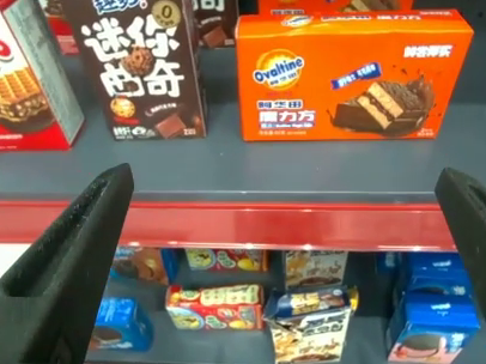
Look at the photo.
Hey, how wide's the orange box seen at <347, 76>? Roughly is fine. It measures about 104 mm.
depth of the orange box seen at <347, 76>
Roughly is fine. 306 mm from the camera.
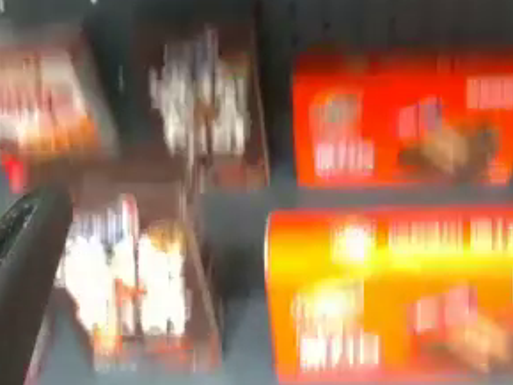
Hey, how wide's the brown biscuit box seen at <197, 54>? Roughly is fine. It measures about 94 mm.
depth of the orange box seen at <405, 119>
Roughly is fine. 439 mm from the camera.
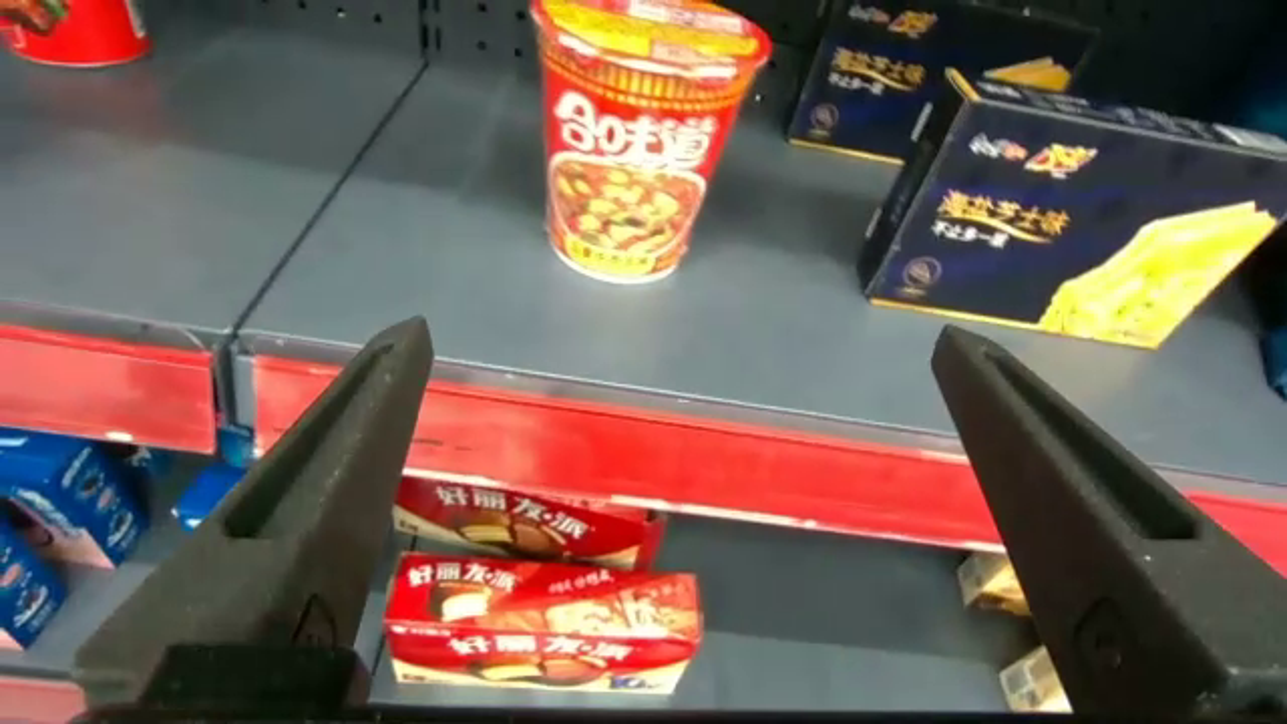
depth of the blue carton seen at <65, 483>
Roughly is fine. 551 mm from the camera.
